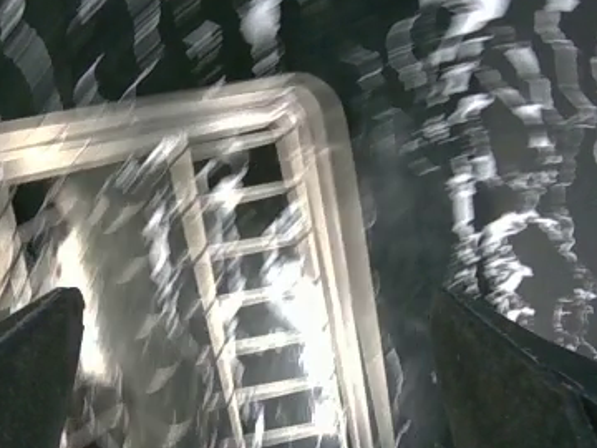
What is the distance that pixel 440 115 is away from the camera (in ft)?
1.31

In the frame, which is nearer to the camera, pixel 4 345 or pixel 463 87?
pixel 4 345

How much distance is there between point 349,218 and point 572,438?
12.69 inches

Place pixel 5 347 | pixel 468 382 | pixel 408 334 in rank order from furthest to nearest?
pixel 408 334, pixel 468 382, pixel 5 347

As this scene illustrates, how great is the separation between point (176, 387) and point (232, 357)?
42 millimetres

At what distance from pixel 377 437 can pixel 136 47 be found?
11.47 inches

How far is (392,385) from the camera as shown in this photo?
1.397 feet

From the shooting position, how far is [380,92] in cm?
39.5

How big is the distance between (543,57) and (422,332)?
184mm

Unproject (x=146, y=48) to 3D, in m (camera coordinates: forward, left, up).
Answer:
(0.384, 0.091, 0.105)

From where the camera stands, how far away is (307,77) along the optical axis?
391 millimetres

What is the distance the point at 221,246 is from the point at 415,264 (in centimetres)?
12.2

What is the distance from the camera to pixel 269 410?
16.72 inches

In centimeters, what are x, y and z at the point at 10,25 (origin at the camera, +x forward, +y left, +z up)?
(37.7, 17.2, 11.9)

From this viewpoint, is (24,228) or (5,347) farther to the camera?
(24,228)

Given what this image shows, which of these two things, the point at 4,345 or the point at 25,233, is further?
the point at 25,233

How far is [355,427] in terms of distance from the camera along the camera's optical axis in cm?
42.9

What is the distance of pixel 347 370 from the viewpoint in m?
0.42

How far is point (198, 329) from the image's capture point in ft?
1.36

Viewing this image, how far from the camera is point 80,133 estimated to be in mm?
389

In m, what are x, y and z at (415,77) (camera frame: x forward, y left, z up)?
(0.394, -0.070, 0.088)

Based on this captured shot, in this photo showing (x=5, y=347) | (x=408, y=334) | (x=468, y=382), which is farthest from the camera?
(x=408, y=334)
